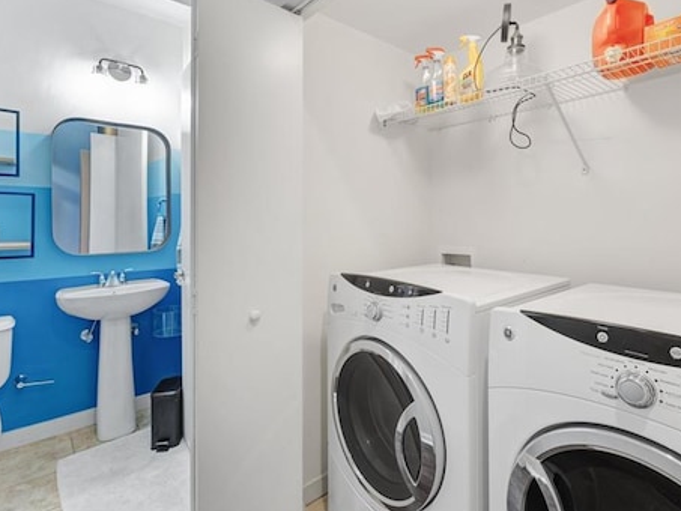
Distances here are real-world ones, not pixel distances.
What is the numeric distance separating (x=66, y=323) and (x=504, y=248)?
2.48m

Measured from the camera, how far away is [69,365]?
2396 millimetres

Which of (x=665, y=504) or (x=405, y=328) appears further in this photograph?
(x=405, y=328)

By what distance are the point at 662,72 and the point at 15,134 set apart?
119 inches

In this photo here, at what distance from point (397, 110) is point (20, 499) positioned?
2.43 metres

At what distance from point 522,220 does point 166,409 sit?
211cm

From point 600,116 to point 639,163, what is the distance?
25 centimetres

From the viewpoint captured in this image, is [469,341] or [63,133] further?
[63,133]

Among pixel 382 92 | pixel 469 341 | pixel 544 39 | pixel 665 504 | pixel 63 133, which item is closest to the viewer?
pixel 665 504

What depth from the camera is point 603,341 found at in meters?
0.76

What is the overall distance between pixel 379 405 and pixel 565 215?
1113 mm

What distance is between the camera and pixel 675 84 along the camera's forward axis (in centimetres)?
120

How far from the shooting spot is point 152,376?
2.65m

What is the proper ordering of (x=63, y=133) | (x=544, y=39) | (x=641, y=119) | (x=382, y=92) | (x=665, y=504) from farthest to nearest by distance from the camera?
(x=63, y=133)
(x=382, y=92)
(x=544, y=39)
(x=641, y=119)
(x=665, y=504)

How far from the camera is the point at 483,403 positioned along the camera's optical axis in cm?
106

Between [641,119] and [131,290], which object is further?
[131,290]

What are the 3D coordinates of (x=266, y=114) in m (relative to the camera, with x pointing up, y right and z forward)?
(0.51, -0.25, 1.36)

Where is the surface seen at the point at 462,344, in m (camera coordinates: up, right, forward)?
(-0.25, 0.35, 1.03)

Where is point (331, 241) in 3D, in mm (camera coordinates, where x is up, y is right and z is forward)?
(72, -30, 1789)

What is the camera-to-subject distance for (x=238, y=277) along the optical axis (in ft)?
4.38

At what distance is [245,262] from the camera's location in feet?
4.41

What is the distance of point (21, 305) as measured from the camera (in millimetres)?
2241

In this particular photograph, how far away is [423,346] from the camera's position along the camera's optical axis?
1.14 meters
